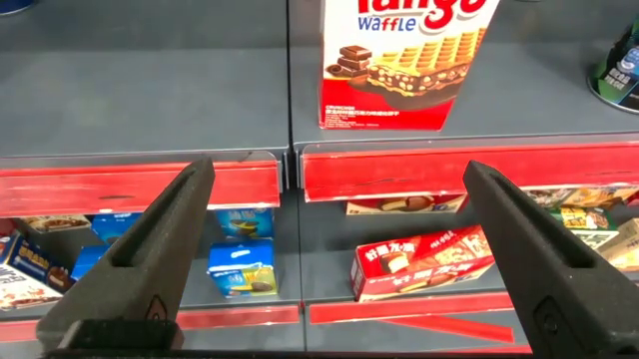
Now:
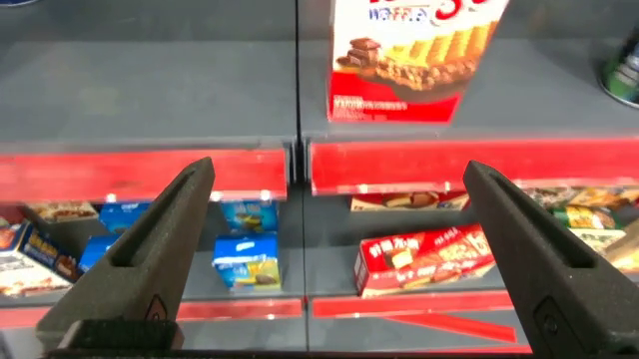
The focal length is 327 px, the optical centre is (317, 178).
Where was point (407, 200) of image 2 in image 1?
[403, 204]
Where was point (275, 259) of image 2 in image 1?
[270, 267]
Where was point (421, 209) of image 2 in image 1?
[417, 212]
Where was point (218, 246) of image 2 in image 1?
[212, 254]
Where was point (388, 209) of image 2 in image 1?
[384, 213]
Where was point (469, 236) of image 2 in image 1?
[465, 239]
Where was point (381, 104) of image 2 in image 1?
[373, 111]
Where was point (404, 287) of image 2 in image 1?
[401, 291]
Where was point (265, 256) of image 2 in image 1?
[260, 264]
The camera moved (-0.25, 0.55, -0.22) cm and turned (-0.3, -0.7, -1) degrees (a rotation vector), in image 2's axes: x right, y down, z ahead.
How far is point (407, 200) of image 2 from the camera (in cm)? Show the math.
In image 1: (403, 204)
Lens distortion: small
With the camera's turn undone = (403, 204) rotated by (0.3, 0.7, 1) degrees = (407, 204)
Disparity in y = 204 − 200 = 4 px, too small to triangulate
Estimated depth ≈ 62.2 cm
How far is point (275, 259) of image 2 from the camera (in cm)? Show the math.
In image 1: (270, 267)
Lens distortion: small
With the camera's turn undone = (270, 267) rotated by (0.3, 0.7, 1) degrees = (273, 264)
Disparity in y = 264 − 259 = 5 px, too small to triangulate
Estimated depth ≈ 48.4 cm
